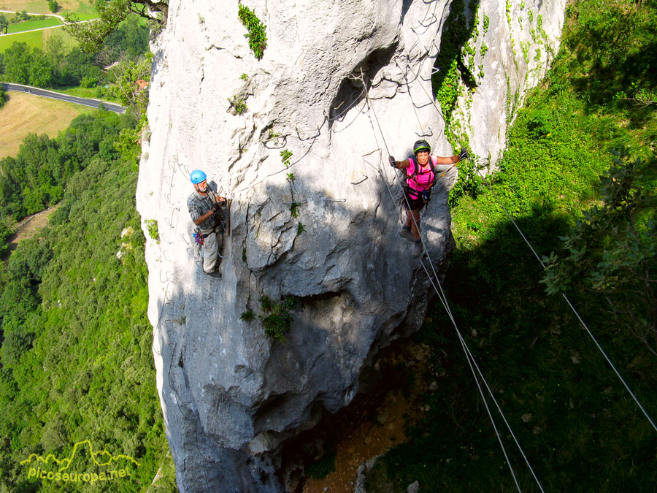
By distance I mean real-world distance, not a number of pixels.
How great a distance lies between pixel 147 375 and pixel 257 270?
47.0 ft

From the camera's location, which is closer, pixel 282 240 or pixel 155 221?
pixel 282 240

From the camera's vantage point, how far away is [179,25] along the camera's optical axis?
692cm

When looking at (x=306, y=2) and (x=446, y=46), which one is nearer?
(x=306, y=2)

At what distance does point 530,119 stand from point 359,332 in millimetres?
7874

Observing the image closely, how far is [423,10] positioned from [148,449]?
19.1m

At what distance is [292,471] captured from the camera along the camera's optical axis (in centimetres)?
905

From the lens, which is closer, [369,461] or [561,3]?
[369,461]

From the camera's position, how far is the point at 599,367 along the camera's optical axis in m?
7.42

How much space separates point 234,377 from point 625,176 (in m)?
6.56

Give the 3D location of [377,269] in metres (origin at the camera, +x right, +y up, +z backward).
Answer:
(0.96, -0.44, -7.57)

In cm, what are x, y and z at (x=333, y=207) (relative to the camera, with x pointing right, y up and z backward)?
(10, 69, -693)

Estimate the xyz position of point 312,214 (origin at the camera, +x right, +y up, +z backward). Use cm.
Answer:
(-29, 57, -684)

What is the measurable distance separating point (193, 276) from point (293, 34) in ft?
15.4

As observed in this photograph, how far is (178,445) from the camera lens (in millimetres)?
8734

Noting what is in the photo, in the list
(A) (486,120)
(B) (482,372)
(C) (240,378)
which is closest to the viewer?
(C) (240,378)

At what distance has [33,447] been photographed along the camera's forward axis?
26.3m

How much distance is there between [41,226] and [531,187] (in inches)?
2827

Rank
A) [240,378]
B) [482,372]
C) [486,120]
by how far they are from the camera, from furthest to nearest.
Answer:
[486,120] > [482,372] > [240,378]

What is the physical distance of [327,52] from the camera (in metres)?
6.00

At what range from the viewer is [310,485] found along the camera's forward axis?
29.8 ft

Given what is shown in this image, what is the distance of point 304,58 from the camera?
5.98m

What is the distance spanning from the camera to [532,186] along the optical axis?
9984 millimetres
